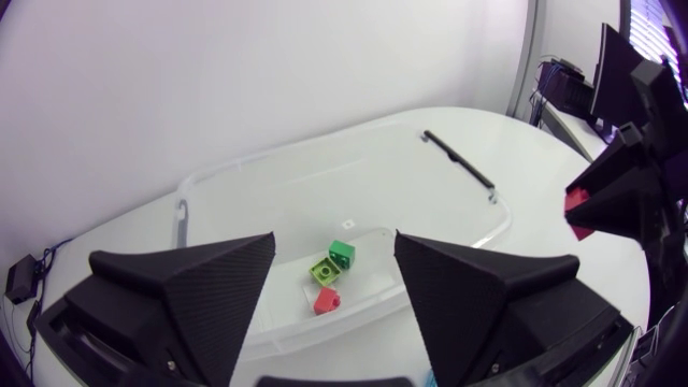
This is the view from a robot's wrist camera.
[request] The point at (x=444, y=161) nearer to the lens than the point at (x=440, y=371)? Return a boolean.
[reply] false
[request] Assess if the point at (x=252, y=194) is at a larger distance from the camera than the point at (x=288, y=44). Return a boolean.
[reply] false
[request] How much distance lies between the point at (x=252, y=194) and the point at (x=195, y=184), point to point in millimetres? Number only.
[reply] 65
[request] Find which of the point at (x=258, y=342) and the point at (x=195, y=184) lies farther from the camera.
[reply] point at (x=195, y=184)
[request] How far off is the point at (x=258, y=342) from the point at (x=288, y=44) in millimetres? Number only.
[reply] 493
